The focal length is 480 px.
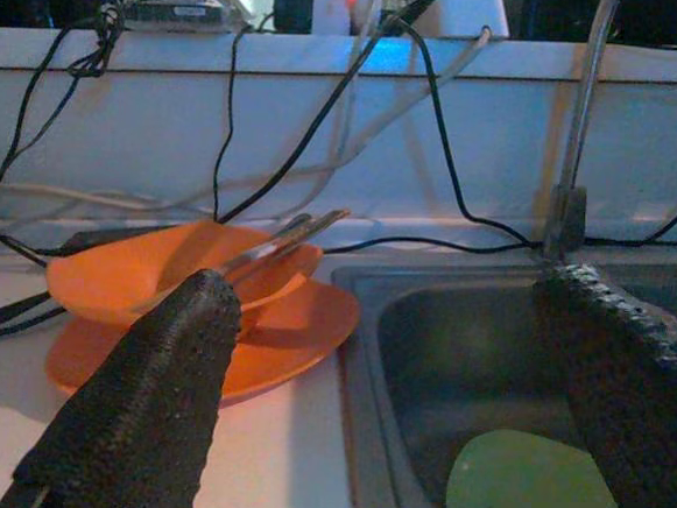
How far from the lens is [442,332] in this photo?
491 mm

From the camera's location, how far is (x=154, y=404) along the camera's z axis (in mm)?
65

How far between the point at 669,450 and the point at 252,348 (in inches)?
12.48

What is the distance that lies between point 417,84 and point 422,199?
0.423 feet

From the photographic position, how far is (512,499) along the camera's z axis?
414 mm

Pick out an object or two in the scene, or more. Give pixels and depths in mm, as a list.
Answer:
- orange bowl [171,273]: 414 mm
- orange plate [288,336]: 372 mm

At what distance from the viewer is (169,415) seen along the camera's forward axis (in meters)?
0.069

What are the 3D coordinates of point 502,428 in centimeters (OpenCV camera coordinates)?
(17.7, 18.9, 50.4)

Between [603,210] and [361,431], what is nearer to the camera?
[361,431]

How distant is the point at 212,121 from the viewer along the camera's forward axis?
0.500 metres

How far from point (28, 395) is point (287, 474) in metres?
0.183

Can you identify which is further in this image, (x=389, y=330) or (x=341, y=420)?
(x=389, y=330)

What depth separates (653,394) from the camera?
0.064 m

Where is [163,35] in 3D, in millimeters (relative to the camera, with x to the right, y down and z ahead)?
(-173, -216, 469)

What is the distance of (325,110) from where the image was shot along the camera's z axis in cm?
43.5

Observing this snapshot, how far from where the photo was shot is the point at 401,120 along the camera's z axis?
511 millimetres

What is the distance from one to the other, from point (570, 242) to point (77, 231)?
542 mm

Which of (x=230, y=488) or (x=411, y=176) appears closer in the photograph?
(x=230, y=488)
